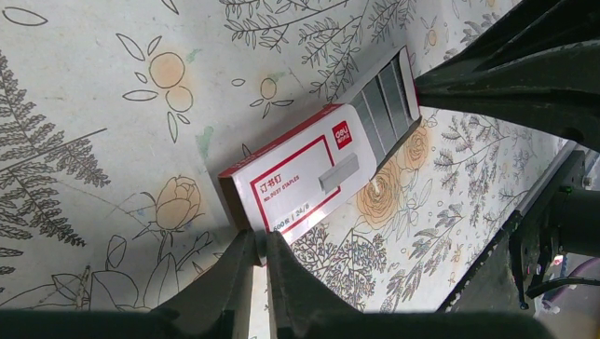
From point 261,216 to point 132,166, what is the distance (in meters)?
0.048

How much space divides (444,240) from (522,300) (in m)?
0.160

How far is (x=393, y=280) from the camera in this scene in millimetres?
230

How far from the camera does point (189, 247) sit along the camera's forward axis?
13.6 centimetres

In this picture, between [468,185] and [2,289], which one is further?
[468,185]

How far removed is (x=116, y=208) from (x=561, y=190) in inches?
16.60

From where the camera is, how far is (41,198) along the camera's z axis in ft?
0.337

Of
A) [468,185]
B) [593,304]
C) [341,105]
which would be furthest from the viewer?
[593,304]

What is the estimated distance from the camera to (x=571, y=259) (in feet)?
1.507

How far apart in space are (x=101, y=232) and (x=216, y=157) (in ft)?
0.153

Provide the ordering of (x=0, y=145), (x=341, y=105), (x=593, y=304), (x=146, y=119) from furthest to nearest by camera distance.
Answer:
(x=593, y=304), (x=341, y=105), (x=146, y=119), (x=0, y=145)

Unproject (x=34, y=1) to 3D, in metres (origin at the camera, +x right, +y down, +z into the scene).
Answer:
(-0.069, -0.044, 0.100)

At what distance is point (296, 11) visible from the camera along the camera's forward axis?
166 millimetres

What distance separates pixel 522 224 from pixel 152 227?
0.339m

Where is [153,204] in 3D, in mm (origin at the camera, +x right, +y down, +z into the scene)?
(-48, 11, 126)

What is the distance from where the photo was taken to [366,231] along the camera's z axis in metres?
0.209

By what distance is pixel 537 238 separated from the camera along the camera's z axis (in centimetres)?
37.1

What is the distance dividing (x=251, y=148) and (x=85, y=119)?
6.1cm

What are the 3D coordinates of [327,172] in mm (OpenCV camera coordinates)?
(11, 2, 164)

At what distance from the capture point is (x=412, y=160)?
0.776 feet

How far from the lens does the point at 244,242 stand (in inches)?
5.02

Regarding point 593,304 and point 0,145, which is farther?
point 593,304
